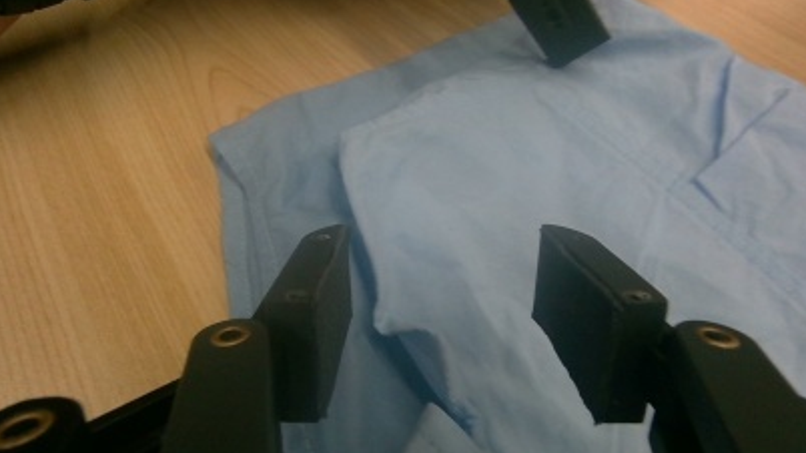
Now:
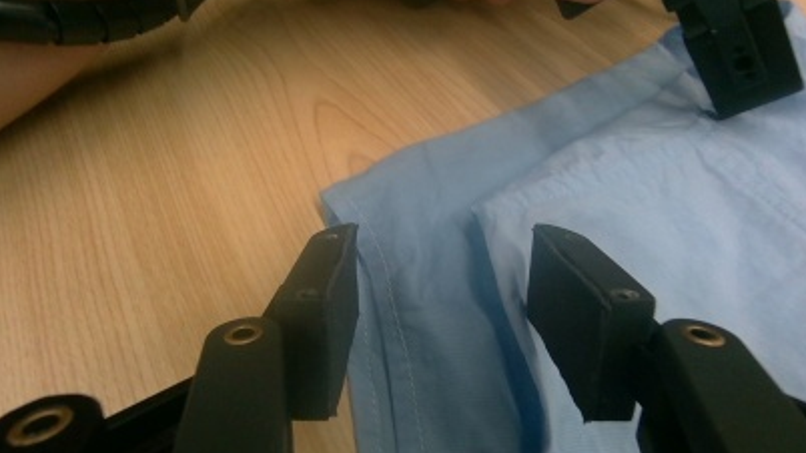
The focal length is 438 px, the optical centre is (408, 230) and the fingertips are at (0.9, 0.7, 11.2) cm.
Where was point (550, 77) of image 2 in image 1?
[420, 38]
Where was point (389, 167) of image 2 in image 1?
[268, 113]
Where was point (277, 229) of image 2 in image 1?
[172, 169]
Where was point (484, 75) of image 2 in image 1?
[362, 40]
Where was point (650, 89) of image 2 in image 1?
[502, 44]
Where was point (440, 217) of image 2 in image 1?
[309, 148]
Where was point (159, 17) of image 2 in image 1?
out of view
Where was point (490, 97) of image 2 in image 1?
[365, 57]
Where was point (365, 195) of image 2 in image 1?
[248, 137]
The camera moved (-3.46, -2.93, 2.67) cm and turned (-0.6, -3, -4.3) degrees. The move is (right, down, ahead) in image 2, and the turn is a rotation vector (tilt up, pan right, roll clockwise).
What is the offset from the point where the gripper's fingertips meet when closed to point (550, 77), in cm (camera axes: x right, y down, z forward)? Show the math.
In image 1: (420, 38)
Lens distortion: small
Without the rotation = (420, 38) rotated by (0.6, 3, 4.3) degrees = (458, 34)
Parallax in x = 458 - 550 = -92 px
Pixels from centre = 458 - 408 = 50 px
Depth = (focal length * move right - pixels from centre * move ahead) / parallax = (438 * (-3.46) - 50 * 2.67) / (-92) = (-1515.48 - 133.5) / (-92) = -1648.98 / (-92) = 17.9 cm
Right of the camera = (x - centre x) * depth / focal length = (550 - 408) * 17.9 / 438 = 5.8 cm
Down from the camera = (y - centre y) * depth / focal length = (77 - 230) * 17.9 / 438 = -6.3 cm
From the fingertips = (right, down, depth) - fingertips = (5.8, -6.3, 17.9) - (0.9, 0.7, 11.2) = (4.9, -7.0, 6.7) cm
Would closing now pinch that exact spot? no
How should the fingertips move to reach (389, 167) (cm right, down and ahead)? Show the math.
In image 1: (268, 113)
Lens distortion: small
Without the rotation = (268, 113) rotated by (0.6, 3, 4.3) degrees = (302, 101)
Parallax in x = 302 - 389 = -87 px
Pixels from centre = 302 - 408 = -106 px
Depth = (focal length * move right - pixels from centre * move ahead) / parallax = (438 * (-3.46) - (-106) * 2.67) / (-87) = (-1515.48 - (-283.02)) / (-87) = -1232.46 / (-87) = 14.2 cm
Right of the camera = (x - centre x) * depth / focal length = (389 - 408) * 14.2 / 438 = -0.6 cm
Down from the camera = (y - centre y) * depth / focal length = (167 - 230) * 14.2 / 438 = -2.0 cm
From the fingertips = (right, down, depth) - fingertips = (-0.6, -2.0, 14.2) - (0.9, 0.7, 11.2) = (-1.5, -2.7, 3.0) cm
Would closing now pinch that exact spot? no
